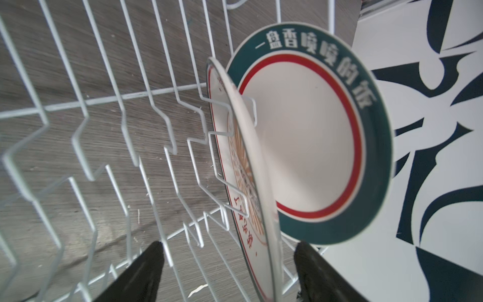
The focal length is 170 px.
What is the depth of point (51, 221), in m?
0.156
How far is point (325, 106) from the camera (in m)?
0.108
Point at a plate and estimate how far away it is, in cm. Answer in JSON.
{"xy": [309, 104], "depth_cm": 11.7}
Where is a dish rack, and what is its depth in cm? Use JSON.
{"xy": [89, 287], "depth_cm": 18.1}
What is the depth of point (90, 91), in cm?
15.4
